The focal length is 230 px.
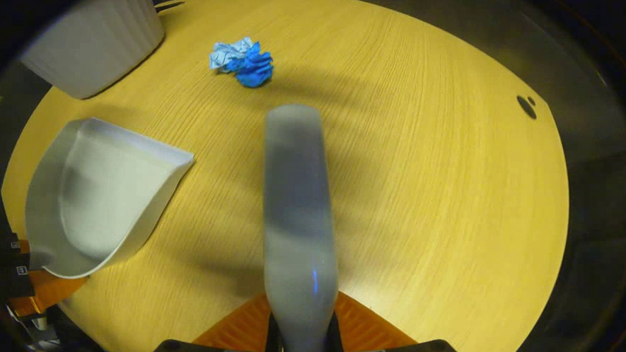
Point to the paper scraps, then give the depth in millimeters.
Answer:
[242, 63], 180 millimeters

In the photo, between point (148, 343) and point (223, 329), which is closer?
point (223, 329)

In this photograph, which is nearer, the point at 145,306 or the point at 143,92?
the point at 145,306

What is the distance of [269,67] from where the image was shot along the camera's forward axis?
0.187 meters

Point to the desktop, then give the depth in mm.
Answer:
(443, 194), 174 mm

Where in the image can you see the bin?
[93,46]

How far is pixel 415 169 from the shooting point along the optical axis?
7.05 inches

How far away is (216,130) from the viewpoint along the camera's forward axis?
0.180m

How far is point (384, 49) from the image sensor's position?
0.233 meters

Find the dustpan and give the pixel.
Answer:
(97, 194)

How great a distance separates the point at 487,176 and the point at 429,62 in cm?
17.5

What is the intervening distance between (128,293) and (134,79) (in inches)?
11.33

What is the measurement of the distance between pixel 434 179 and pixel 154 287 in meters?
0.264

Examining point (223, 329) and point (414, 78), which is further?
point (414, 78)

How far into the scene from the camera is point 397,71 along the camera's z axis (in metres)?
0.218

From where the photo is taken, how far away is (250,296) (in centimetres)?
13.9

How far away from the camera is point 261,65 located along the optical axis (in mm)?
182

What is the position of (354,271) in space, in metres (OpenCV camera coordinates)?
(0.032, 0.078, 0.150)

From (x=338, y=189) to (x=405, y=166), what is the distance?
0.063 metres

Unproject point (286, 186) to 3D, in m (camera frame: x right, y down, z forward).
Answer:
(-0.014, 0.006, 0.114)

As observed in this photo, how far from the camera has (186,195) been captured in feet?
0.526
